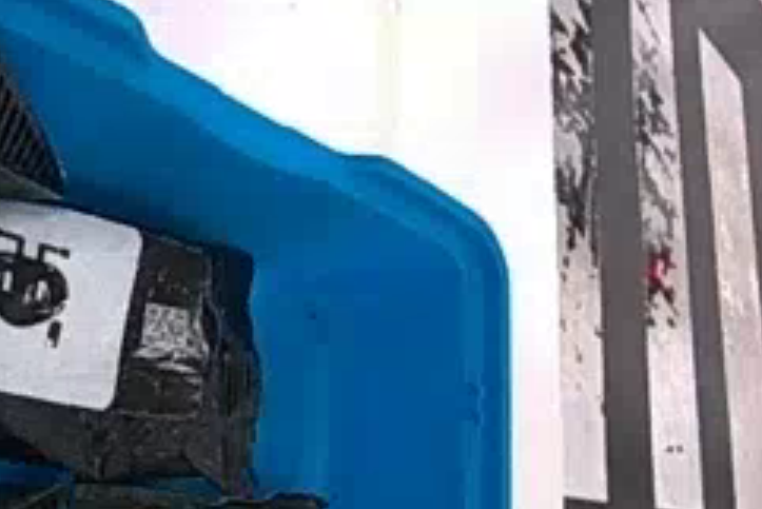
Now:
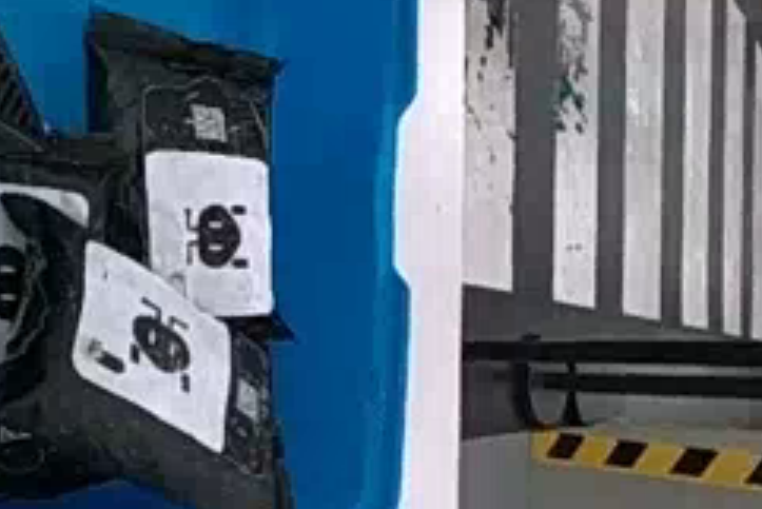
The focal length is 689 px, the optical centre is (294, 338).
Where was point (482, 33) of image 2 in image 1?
[564, 235]
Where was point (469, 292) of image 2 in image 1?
[567, 504]
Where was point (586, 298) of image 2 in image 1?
[693, 505]
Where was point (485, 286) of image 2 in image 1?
[578, 497]
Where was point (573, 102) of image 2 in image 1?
[663, 297]
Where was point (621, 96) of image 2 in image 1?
[713, 288]
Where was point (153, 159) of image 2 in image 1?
out of view
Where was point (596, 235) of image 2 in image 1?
[698, 435]
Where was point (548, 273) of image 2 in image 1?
[648, 479]
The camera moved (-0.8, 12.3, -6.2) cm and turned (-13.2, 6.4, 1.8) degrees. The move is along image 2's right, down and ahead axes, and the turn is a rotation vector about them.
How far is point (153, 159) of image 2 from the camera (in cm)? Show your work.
In image 1: out of view, so can't triangulate
Depth by eye: about 26.4 cm
